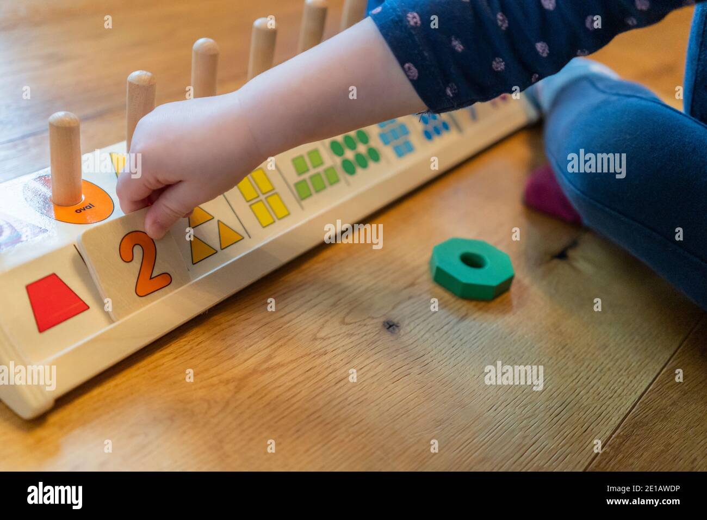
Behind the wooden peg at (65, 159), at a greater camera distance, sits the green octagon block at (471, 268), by 8 cm.
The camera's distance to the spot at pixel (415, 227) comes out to 46 cm.
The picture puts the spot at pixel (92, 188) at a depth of 37 cm.
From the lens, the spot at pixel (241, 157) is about 34 cm away.
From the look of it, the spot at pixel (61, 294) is 34 cm from the camera.
